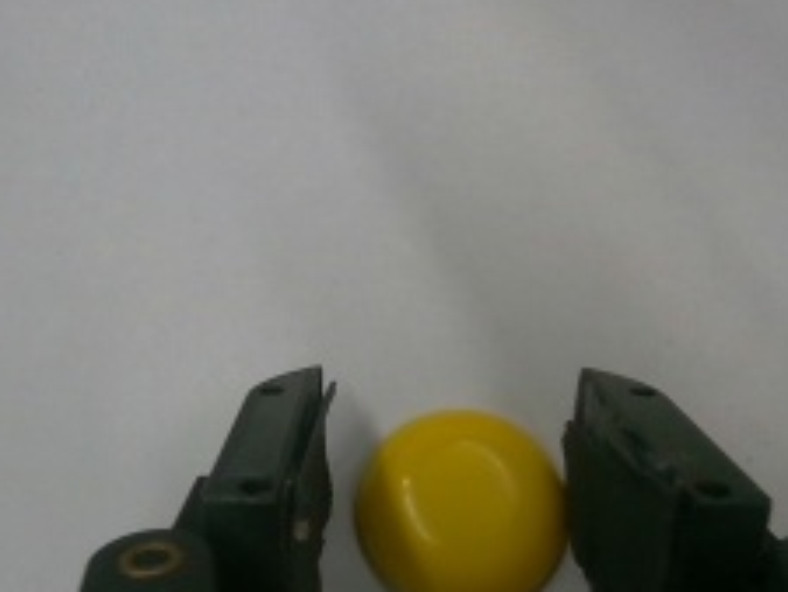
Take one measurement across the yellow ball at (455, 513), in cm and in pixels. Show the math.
Real size ≈ 2.4 cm
Opposite edges: (358, 513), (562, 513)
Size in the image = 562 - 358 = 204 px
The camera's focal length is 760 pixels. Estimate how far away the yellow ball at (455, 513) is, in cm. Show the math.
Distance from the camera = focal length * real size / size in the image = 760 * 2.4 / 204 = 8.9 cm
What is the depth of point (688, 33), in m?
0.15
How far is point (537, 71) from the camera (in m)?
0.14
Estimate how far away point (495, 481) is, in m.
0.09
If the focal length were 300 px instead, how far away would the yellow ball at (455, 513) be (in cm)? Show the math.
Distance from the camera = focal length * real size / size in the image = 300 * 2.4 / 204 = 3.5 cm
